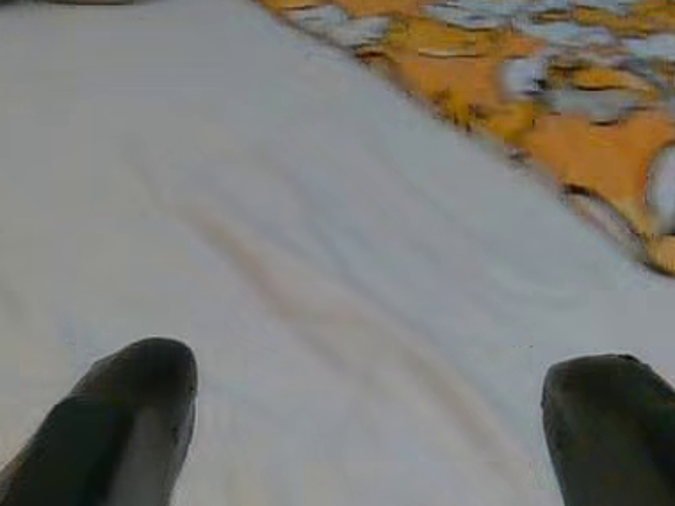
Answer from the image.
the point at (456, 335) camera depth (centimetres) ... 37.9
range offset the point at (399, 332) behind the point at (433, 448) (centimetres) ... 7.3
farther one between the point at (499, 481) and the point at (561, 296) ... point at (561, 296)
which farther the point at (278, 150) vs the point at (403, 455) ... point at (278, 150)
